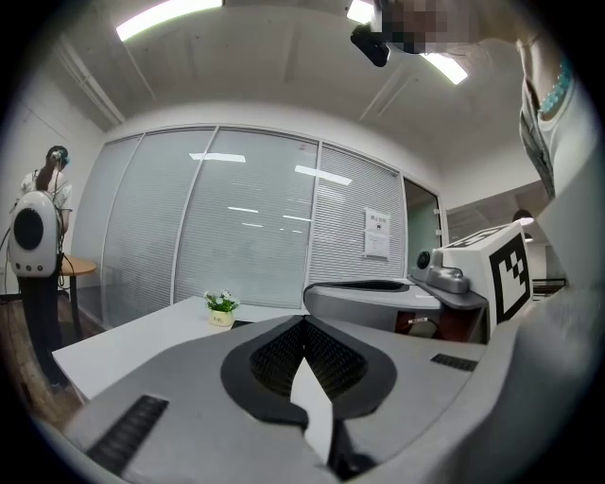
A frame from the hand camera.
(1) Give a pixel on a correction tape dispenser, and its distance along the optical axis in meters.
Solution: not in view
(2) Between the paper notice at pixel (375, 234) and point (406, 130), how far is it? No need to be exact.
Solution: ~2.19 meters
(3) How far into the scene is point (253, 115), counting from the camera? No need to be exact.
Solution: ~1.26 meters
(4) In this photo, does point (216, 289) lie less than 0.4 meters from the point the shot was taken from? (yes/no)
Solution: no
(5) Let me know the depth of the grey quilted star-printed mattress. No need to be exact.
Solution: not in view
